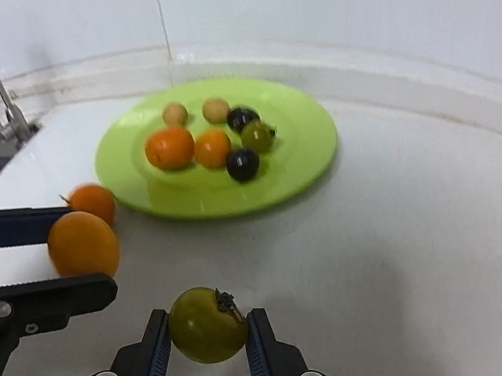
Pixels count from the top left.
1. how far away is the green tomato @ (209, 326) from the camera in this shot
10.3 centimeters
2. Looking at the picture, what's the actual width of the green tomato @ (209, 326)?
2.6 centimeters
